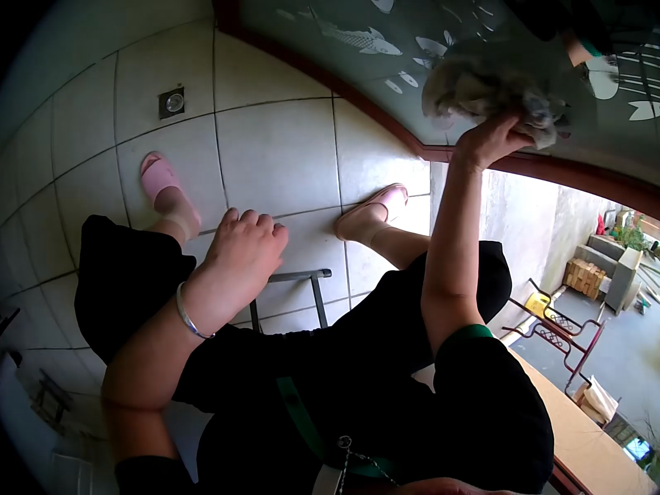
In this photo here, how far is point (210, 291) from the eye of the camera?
7.83 inches

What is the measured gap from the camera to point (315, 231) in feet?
2.414

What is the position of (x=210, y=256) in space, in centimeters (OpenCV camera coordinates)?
(-11.6, 0.8, 22.7)

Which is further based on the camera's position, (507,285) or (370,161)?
(370,161)

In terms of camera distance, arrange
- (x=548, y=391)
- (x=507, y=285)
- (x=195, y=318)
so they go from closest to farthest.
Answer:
1. (x=195, y=318)
2. (x=507, y=285)
3. (x=548, y=391)

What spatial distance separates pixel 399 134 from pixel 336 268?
1.500ft

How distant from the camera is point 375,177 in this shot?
72.6 cm

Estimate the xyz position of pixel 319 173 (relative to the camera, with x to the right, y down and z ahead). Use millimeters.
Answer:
(-29, -200, 670)

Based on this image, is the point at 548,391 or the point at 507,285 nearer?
the point at 507,285

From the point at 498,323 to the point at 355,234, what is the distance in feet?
4.125

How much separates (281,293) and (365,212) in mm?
339

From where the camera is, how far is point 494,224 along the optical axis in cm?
95.5

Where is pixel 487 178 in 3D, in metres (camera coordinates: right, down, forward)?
(0.627, -0.286, 0.848)

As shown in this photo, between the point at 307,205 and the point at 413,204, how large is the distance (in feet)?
1.070

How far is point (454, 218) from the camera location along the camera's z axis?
32.3cm

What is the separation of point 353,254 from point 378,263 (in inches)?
3.74

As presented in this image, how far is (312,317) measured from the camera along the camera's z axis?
814 mm

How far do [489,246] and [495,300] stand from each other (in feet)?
0.349

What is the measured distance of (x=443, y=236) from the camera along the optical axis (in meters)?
0.339

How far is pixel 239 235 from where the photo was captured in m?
0.254

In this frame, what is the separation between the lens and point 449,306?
303mm

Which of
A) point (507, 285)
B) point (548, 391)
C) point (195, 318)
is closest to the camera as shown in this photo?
point (195, 318)
